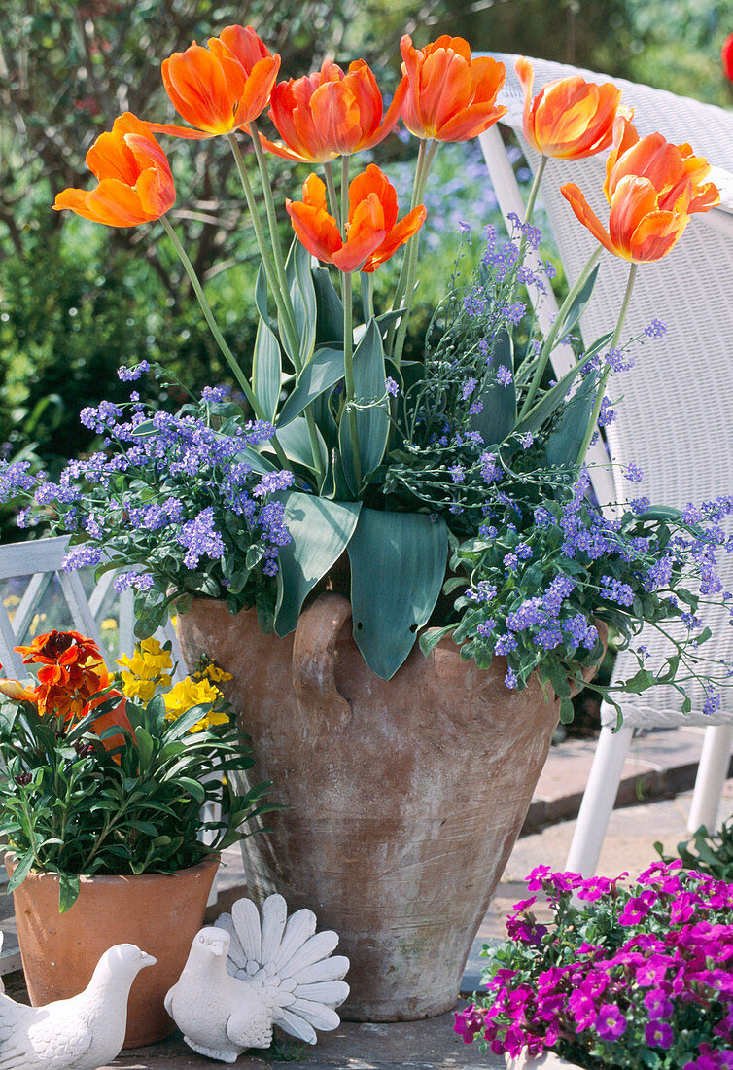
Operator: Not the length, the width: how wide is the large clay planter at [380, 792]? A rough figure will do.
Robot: 0.4 m
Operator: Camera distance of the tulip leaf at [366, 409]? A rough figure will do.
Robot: 1.5 m
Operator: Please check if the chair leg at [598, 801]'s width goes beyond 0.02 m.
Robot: yes
